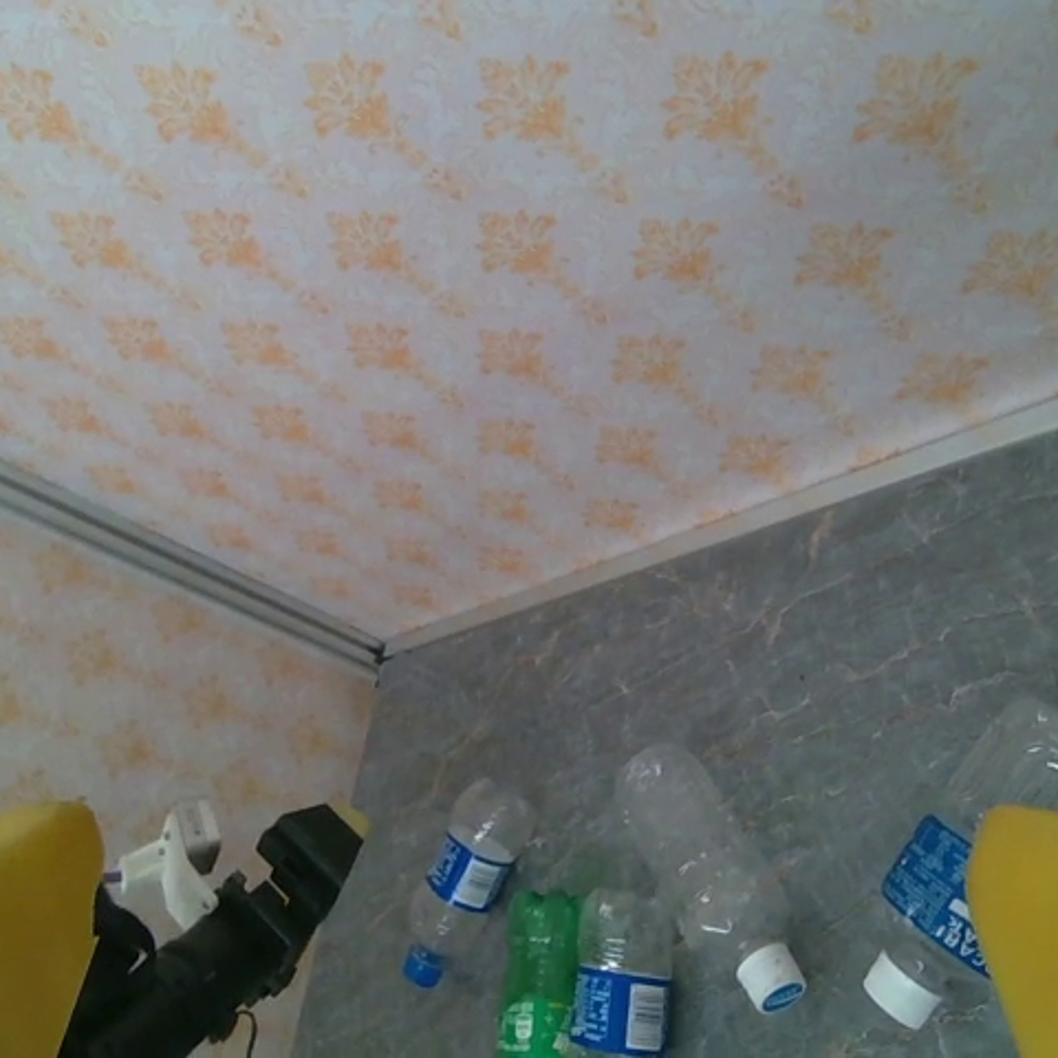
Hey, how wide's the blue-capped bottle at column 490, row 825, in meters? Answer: 0.053 m
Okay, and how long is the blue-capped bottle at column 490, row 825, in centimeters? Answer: 15.9 cm
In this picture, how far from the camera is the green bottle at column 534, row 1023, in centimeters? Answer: 52.6 cm
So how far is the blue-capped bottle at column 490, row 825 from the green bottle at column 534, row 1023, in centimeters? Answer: 15.9 cm
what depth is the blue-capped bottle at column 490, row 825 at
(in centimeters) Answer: 66.1 cm
